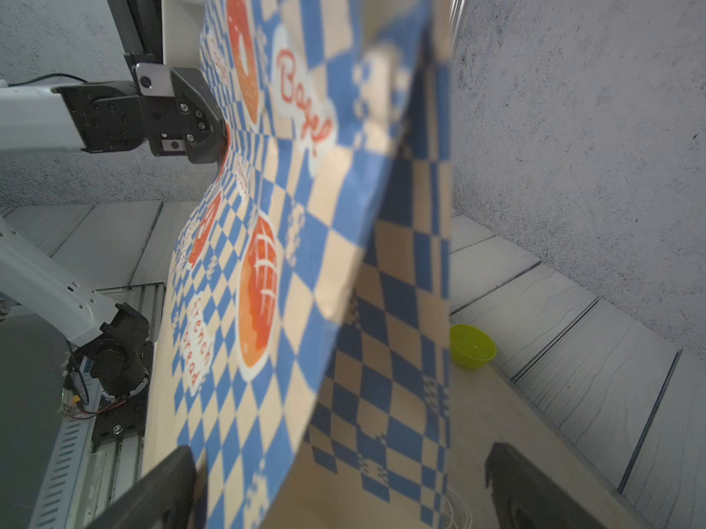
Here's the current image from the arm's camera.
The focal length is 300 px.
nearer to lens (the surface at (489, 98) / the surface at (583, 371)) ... the surface at (583, 371)
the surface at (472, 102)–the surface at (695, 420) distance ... 67.8 cm
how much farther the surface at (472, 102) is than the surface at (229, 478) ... 65.6 cm
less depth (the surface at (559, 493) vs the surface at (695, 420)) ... the surface at (559, 493)
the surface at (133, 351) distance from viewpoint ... 45.5 cm
